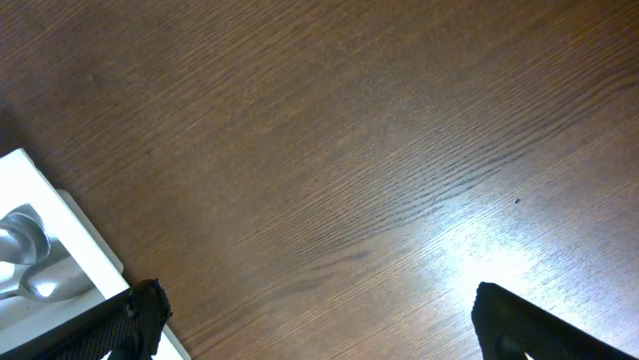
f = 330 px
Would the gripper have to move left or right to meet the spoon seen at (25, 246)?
Left, that's it.
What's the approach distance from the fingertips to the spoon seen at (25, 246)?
Approx. 0.124 m.
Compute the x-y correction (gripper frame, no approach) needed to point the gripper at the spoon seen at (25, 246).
Move the gripper 0.219 m left and 0.075 m down.
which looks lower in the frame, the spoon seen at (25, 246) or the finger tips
In the frame, the finger tips appear lower than the spoon seen at (25, 246).
